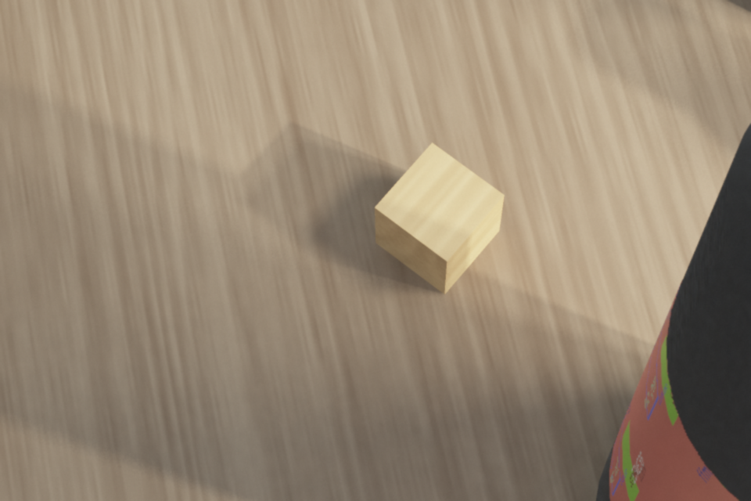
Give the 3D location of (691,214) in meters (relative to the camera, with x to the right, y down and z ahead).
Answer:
(0.105, -0.012, 0.579)

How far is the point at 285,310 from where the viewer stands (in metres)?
0.568

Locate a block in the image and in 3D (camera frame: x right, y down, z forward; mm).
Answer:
[438, 218], at (20, -10, 548)

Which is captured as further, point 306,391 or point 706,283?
point 306,391

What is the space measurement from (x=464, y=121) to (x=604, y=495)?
144mm

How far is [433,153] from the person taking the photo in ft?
1.825

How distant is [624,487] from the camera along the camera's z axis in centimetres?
47.4

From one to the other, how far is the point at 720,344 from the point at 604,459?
0.210 metres

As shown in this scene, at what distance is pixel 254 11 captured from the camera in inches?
24.03

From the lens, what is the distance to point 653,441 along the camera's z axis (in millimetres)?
423

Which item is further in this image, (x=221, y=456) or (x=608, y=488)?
(x=221, y=456)

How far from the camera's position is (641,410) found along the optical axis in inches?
17.22

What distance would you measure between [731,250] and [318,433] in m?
0.251

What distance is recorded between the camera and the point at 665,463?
417 millimetres

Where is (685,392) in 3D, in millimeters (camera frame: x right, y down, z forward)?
(68, 31, 380)

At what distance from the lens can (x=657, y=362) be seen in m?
0.412

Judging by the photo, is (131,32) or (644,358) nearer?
(644,358)

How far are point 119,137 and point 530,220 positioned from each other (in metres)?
0.142
